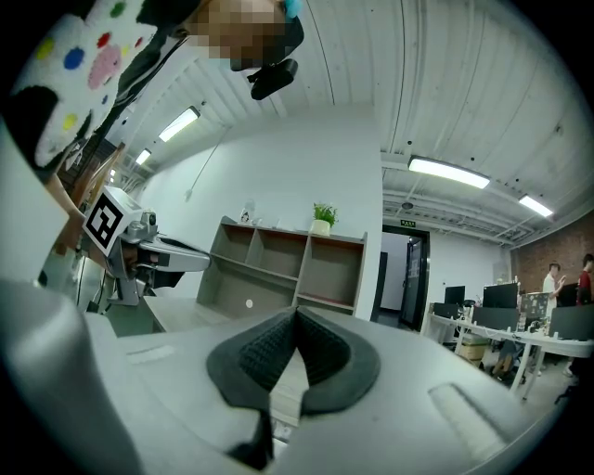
How far into the scene is the surface at 176,190, counting from the camera?

1.65 m

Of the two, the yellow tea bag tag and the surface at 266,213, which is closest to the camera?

This image doesn't seem to have a yellow tea bag tag in it.

How much distance separates the camera from the green sign?

2.32 m

